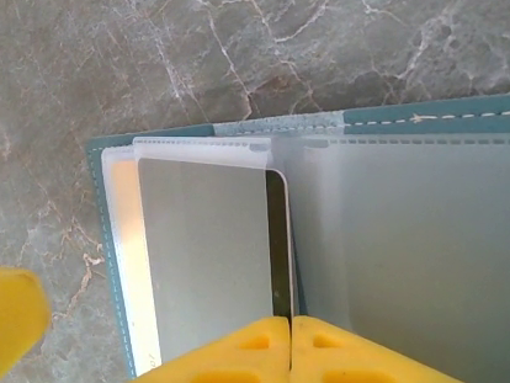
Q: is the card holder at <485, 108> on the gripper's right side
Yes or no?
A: Yes
